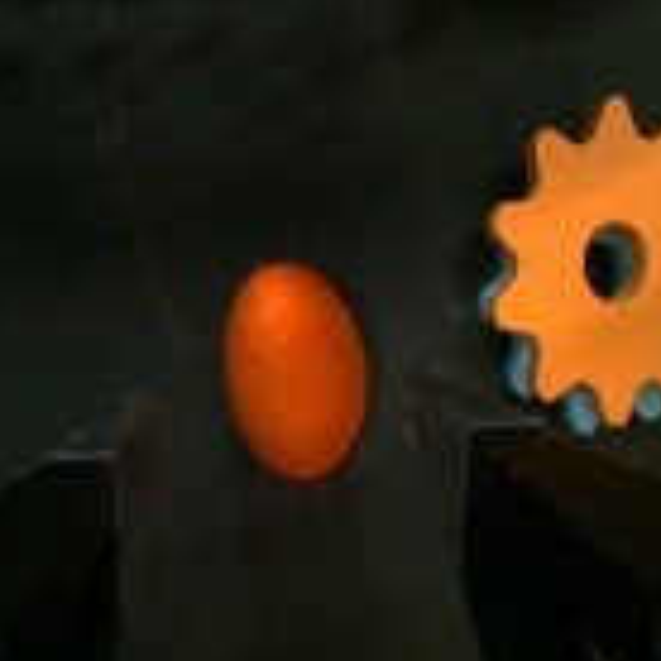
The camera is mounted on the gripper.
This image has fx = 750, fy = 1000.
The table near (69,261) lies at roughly 180mm from the camera.
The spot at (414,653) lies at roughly 183mm from the camera.
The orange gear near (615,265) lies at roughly 174mm from the camera.
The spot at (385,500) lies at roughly 181mm from the camera.
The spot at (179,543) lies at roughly 182mm from the camera.
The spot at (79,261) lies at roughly 180mm from the camera.
